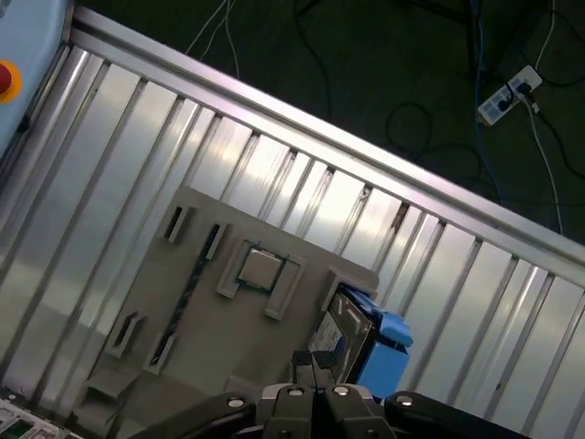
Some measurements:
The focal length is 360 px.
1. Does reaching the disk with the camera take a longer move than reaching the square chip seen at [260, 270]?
No
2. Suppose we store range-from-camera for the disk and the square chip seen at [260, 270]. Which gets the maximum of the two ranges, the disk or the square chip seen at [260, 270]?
The square chip
